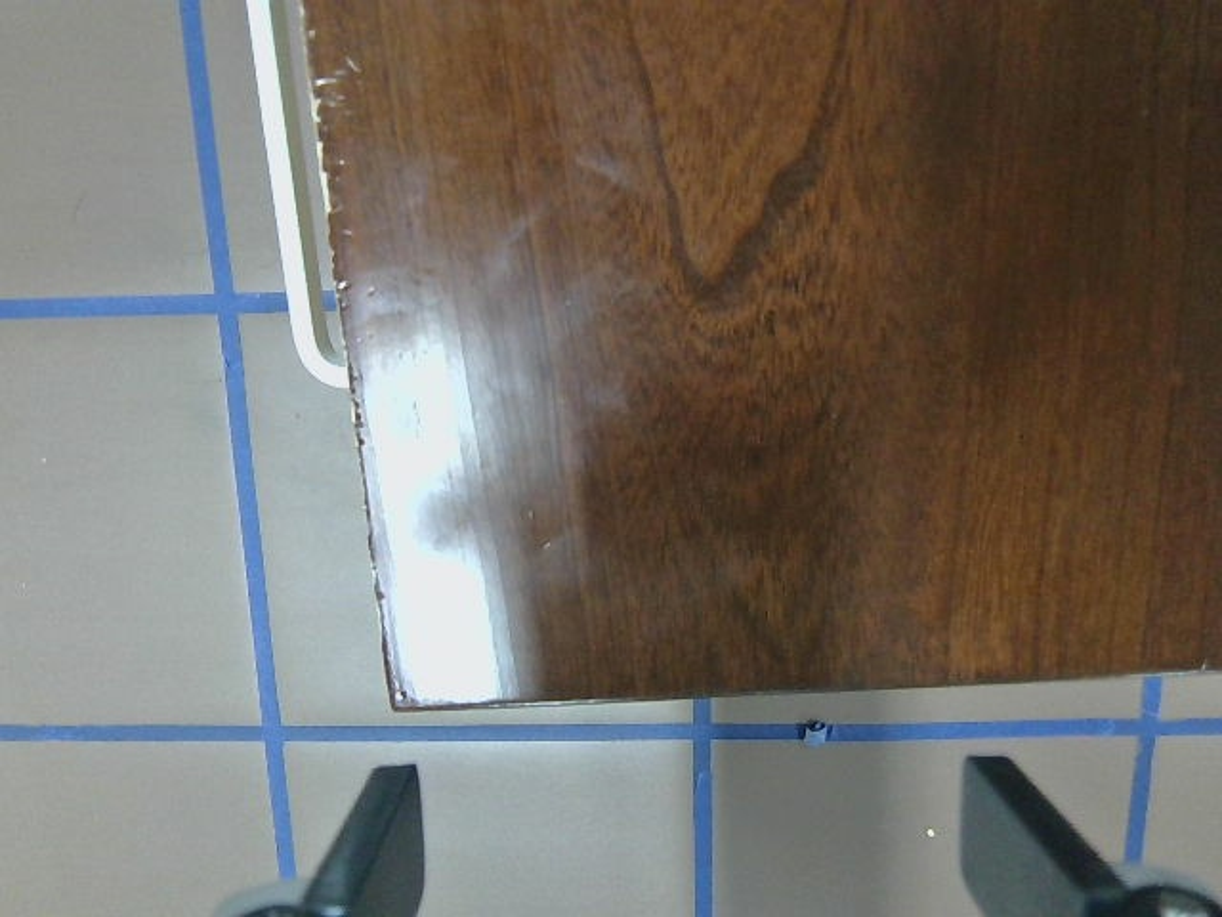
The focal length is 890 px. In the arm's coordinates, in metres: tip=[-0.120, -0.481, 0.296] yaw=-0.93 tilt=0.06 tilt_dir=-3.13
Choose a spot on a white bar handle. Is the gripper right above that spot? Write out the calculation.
White bar handle: pixel (319, 354)
Where the gripper would land: (672, 610)
Gap right in the image ≈ -0.116 m
Gap up in the image ≈ 0.074 m
Image right, in the arm's axes = (cos(yaw), sin(yaw)) = (cos(-0.93), sin(-0.93)) = (0.598, -0.802)
Image up, in the arm's axes = (-sin(yaw), cos(yaw)) = (0.802, 0.598)
Move = gap right × image right + gap up × image up = -0.116 × (0.598, -0.802) + 0.074 × (0.802, 0.598) = (-0.010, 0.137) m
New position = tip + move = (-0.120, -0.481) + (-0.010, 0.137) = (-0.130, -0.344) m
Distance to move = √((-0.010)² + 0.137²) = 0.137 m
Lined up (within 0.02 m)? 0.137 ≥ 0.02, so no
